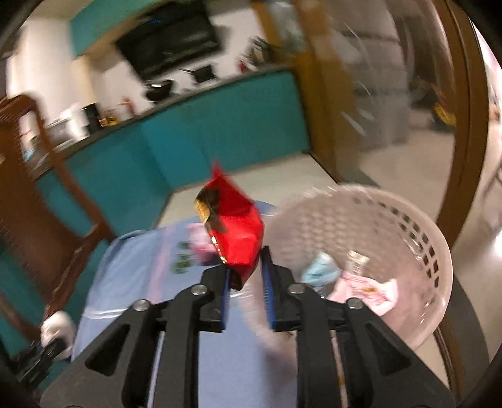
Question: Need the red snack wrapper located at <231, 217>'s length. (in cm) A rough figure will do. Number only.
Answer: 6

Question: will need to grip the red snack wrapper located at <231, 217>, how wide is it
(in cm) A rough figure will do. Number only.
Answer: 3

